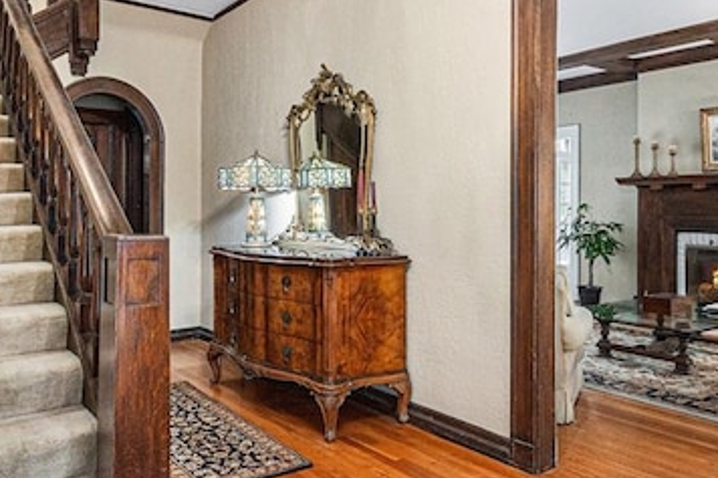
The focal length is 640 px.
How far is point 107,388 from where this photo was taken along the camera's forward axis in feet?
7.07

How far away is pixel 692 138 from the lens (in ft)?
22.6

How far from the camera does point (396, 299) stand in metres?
3.74

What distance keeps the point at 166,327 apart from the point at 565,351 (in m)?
2.45

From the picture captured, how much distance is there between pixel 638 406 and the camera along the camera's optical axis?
4.10 meters

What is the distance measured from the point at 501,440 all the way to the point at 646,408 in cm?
135

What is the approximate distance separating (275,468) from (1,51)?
315 centimetres

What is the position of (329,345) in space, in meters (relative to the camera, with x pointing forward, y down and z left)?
(3.47, 0.56, 0.16)

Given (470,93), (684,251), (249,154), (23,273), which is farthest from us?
(684,251)

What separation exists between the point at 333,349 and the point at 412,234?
805 millimetres

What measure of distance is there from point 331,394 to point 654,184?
512 cm

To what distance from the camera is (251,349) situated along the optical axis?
3995 mm

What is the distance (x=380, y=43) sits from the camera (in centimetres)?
390

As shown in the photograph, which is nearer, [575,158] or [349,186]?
[349,186]

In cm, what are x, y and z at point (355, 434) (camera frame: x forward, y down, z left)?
(356, 105, 2)

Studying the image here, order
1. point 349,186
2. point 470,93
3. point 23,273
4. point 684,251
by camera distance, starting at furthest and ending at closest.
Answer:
1. point 684,251
2. point 349,186
3. point 470,93
4. point 23,273

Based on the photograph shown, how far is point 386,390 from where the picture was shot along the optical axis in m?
3.94

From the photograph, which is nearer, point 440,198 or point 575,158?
point 440,198

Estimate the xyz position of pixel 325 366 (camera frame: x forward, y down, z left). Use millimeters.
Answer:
(3486, 673, 185)

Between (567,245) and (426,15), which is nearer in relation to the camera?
(426,15)

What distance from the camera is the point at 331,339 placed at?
11.4ft

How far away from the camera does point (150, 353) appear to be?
6.98 feet

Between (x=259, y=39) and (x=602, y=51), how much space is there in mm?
3554
